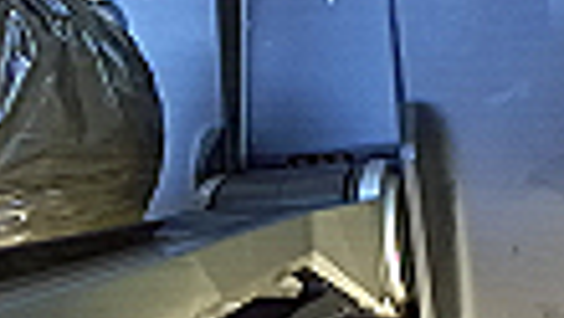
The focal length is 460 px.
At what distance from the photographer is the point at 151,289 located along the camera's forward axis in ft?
0.531

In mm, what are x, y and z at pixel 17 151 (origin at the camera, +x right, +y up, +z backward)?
(-143, 4, -264)

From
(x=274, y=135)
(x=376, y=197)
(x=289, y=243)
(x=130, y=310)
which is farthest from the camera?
(x=274, y=135)

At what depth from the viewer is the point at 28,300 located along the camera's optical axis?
13.2 cm

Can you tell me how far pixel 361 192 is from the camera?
0.373 metres

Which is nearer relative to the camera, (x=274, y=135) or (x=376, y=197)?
(x=376, y=197)

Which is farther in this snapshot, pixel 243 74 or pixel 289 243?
pixel 243 74

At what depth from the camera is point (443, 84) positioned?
401 millimetres

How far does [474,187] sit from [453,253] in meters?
0.060

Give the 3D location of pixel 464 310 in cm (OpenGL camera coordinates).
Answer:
(15.6, -13.0, -38.9)

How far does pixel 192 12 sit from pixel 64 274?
424 mm

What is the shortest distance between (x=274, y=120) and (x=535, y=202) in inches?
10.95

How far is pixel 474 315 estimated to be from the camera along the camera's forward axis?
38.8 cm

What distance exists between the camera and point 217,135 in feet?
1.720

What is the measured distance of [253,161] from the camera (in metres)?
0.533

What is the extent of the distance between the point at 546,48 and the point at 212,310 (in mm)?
342

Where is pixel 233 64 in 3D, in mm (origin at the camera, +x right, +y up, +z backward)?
(-54, 108, -528)

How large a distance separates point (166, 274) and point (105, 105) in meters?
0.163

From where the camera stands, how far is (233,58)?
1.731 ft

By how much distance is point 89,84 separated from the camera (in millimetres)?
290

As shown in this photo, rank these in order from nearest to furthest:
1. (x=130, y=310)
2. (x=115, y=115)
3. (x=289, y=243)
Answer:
1. (x=130, y=310)
2. (x=289, y=243)
3. (x=115, y=115)

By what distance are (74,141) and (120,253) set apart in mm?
123

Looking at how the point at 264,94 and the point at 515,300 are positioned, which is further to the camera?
the point at 264,94
